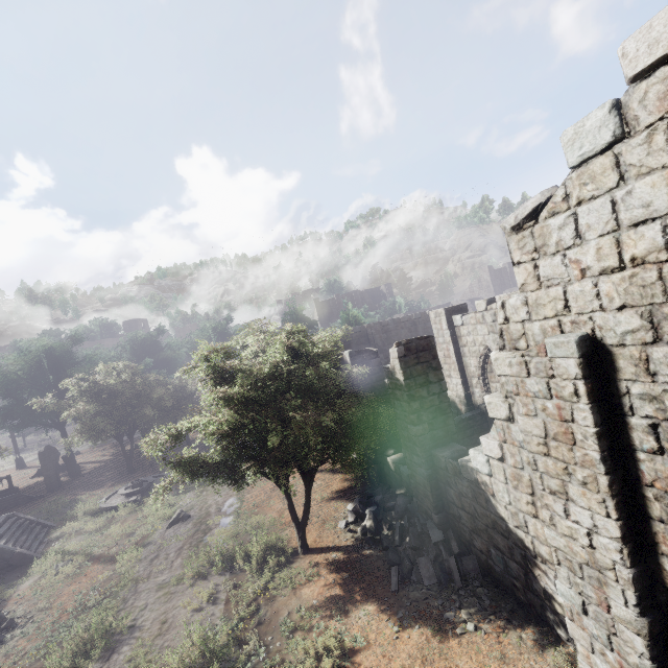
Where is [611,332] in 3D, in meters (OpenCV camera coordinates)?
(3.64, -0.02, 4.38)

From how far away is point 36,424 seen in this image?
32438 millimetres

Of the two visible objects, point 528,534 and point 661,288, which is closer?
point 661,288

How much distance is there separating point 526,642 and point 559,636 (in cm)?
65

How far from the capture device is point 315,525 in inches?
504

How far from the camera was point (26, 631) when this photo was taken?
35.4 feet

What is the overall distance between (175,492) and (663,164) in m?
24.1

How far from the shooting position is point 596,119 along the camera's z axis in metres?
3.91

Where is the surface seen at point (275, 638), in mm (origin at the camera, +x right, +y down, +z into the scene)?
(-1447, 7465, 8195)

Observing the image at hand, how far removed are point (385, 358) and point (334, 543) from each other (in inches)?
593

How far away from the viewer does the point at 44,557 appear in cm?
1515

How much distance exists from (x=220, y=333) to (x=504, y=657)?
51539 millimetres

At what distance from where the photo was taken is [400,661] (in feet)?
22.4

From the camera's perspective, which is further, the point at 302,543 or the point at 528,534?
the point at 302,543

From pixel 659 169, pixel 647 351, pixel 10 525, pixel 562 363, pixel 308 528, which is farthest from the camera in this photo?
pixel 10 525

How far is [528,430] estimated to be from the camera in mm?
5617

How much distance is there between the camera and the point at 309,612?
870cm

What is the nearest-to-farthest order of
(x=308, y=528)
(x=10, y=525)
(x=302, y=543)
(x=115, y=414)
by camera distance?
1. (x=302, y=543)
2. (x=308, y=528)
3. (x=10, y=525)
4. (x=115, y=414)

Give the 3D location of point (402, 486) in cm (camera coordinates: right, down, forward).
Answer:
(257, 575, 1255)

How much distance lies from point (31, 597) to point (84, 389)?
16808mm

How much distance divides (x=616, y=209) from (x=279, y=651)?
35.2 feet

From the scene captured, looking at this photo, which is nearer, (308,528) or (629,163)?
(629,163)

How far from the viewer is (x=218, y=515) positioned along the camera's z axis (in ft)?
51.2
